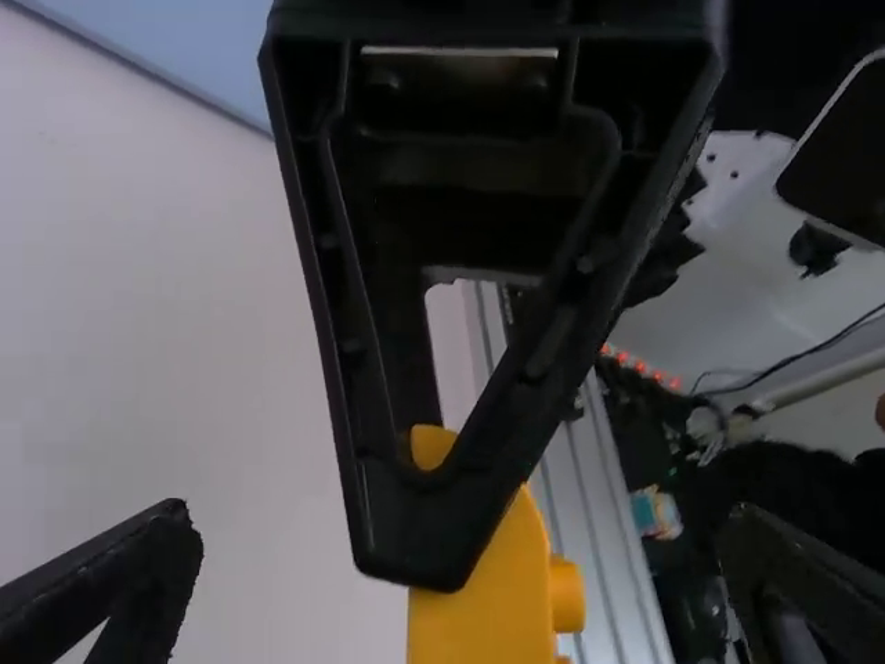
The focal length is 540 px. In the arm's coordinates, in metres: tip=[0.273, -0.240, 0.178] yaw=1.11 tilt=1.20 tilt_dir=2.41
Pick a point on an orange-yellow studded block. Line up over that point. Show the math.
Orange-yellow studded block: pixel (520, 598)
Where the gripper would land: (179, 662)
Offset right in the image ≈ -0.005 m, after correcting for the viewing angle (in raw pixels, the point is right of the landing spot)
Offset up in the image ≈ -0.015 m, after correcting for the viewing angle (in raw pixels, the point is above the landing spot)
Image right, in the arm's axes = (cos(yaw), sin(yaw)) = (cos(1.11), sin(1.11)) = (0.445, 0.896)
Image up, in the arm's axes = (-sin(yaw), cos(yaw)) = (-0.896, 0.445)
Move = offset right · image right + offset up · image up = -0.005 · (0.445, 0.896) + (-0.015) · (-0.896, 0.445) = (0.011, -0.011) m
New position = tip + move = (0.273, -0.240) + (0.011, -0.011) = (0.284, -0.251) m
Distance to move = √(0.011² + (-0.011)²) = 0.016 m
Lined up before moving (within 0.02 m)? 0.016 < 0.02, so yes
